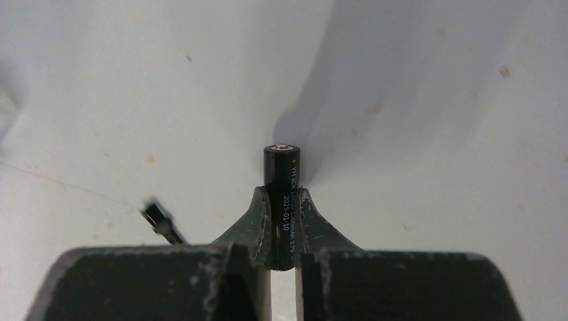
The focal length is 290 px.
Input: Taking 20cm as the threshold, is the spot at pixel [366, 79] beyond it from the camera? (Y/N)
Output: N.
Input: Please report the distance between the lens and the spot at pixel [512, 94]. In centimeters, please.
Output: 13.1
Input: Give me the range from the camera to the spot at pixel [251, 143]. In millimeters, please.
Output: 154
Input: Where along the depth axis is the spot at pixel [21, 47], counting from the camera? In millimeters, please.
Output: 158
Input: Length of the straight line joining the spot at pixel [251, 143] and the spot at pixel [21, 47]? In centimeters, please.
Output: 13.9
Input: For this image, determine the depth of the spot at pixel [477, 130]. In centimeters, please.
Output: 13.7
